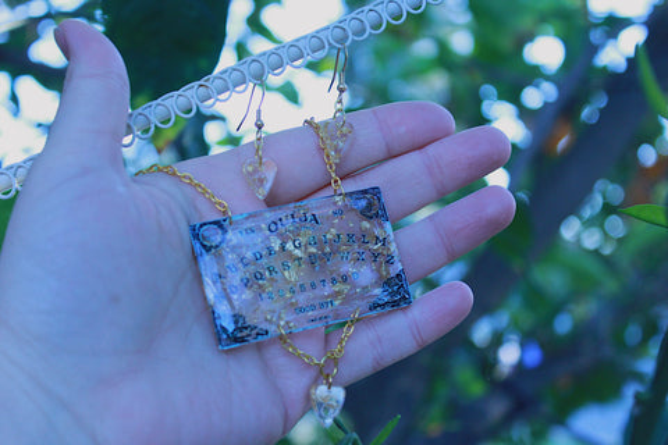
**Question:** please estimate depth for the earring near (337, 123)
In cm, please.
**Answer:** It's 25.2 centimetres away.

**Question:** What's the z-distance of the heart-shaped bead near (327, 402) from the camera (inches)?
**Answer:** About 8.8 inches.

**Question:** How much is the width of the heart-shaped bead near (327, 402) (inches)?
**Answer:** It measures about 0.3 inches.

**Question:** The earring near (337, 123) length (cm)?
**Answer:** 4.3 centimetres or so.

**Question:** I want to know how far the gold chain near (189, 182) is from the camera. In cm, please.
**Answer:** Maybe 23.8 centimetres.

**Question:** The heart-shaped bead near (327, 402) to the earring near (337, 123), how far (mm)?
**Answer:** Just about 84 millimetres.

